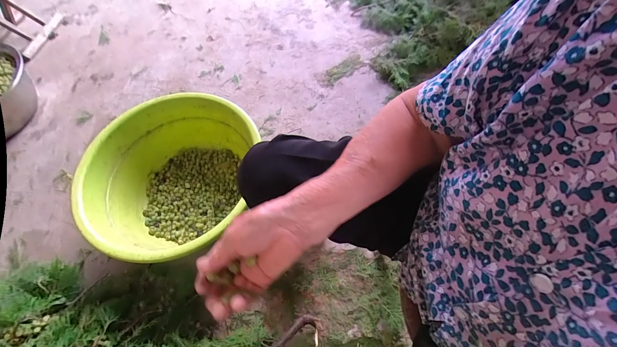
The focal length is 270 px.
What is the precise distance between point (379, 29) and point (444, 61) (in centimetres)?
28.8

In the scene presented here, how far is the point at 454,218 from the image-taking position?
0.834ft

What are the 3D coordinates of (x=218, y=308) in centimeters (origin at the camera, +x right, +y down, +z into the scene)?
(-8.9, 13.4, 26.9)

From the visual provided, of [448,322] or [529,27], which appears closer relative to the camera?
[529,27]

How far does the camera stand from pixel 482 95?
230mm

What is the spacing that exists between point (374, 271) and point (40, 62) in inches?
62.28

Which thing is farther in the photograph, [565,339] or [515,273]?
[515,273]

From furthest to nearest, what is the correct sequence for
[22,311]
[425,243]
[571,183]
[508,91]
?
1. [22,311]
2. [425,243]
3. [508,91]
4. [571,183]

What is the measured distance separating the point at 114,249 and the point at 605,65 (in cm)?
75.5

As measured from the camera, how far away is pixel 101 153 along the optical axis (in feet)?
2.374

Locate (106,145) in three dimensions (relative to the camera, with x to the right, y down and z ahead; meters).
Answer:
(-0.543, -0.074, 0.730)

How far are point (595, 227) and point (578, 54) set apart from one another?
10.8 centimetres

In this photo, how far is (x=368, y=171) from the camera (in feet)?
0.932

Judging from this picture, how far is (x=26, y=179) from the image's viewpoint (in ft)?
2.859

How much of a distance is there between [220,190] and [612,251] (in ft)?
2.603

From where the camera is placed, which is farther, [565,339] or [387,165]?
[387,165]

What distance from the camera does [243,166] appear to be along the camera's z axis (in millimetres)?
335

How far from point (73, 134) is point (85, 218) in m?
0.528

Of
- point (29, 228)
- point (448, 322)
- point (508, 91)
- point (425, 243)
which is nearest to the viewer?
point (508, 91)

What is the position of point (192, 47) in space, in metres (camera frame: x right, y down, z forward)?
(-0.478, -0.521, 1.120)

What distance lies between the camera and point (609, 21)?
155mm

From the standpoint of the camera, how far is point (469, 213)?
23.9cm

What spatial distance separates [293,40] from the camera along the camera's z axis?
3.681 ft
